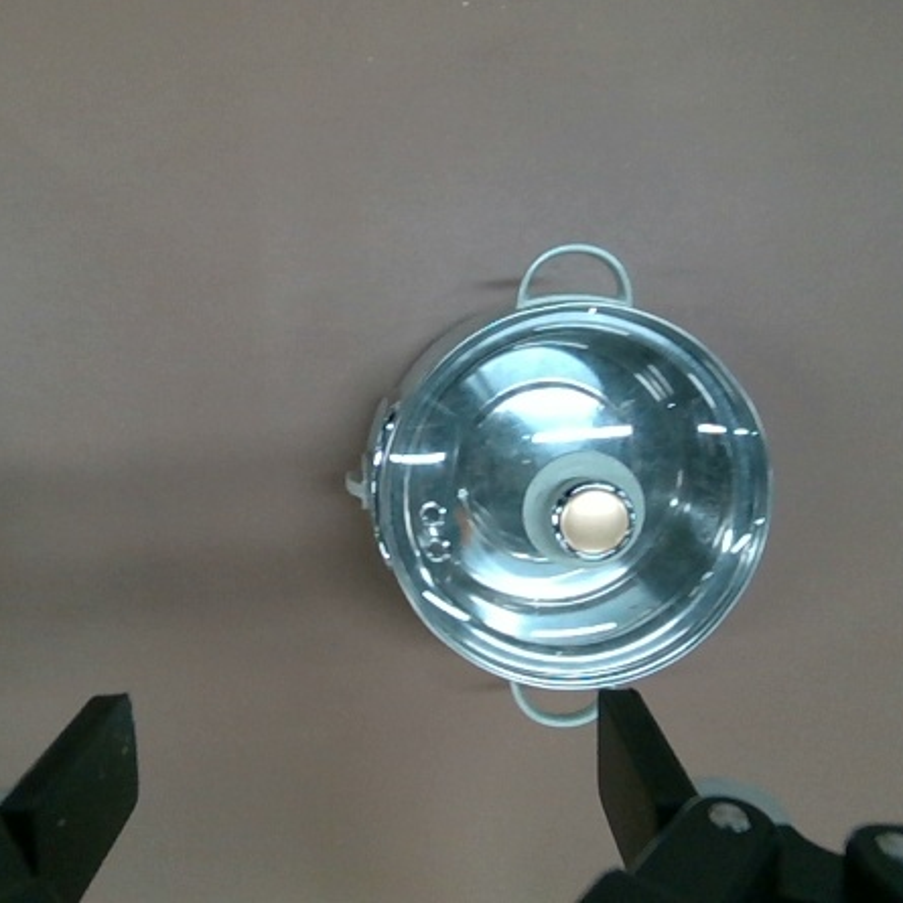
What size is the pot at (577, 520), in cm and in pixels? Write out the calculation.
True span ≈ 25.2 cm
Edges: (429, 349), (710, 634)
Apparent span = √((710 − 429)² + (634 − 349)²) = 400 px
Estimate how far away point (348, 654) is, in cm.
62.7
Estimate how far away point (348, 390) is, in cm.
60.7
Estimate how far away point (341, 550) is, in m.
0.619
